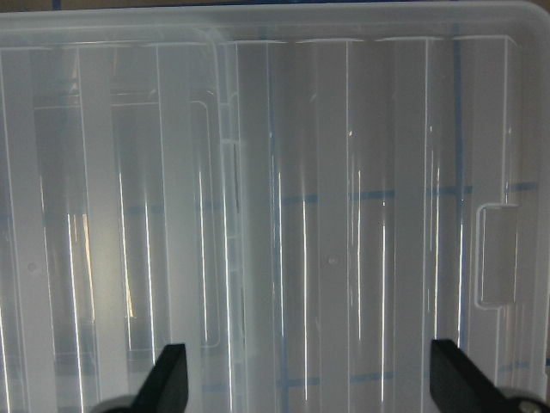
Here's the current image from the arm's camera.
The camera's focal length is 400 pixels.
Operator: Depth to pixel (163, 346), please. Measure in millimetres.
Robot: 322 mm.
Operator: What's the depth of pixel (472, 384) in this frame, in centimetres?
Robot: 11.6 cm.
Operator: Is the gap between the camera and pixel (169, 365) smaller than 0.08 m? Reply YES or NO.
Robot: NO.
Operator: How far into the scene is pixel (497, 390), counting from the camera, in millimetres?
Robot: 112 mm.
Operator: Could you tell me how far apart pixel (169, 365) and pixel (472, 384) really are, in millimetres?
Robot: 92 mm.
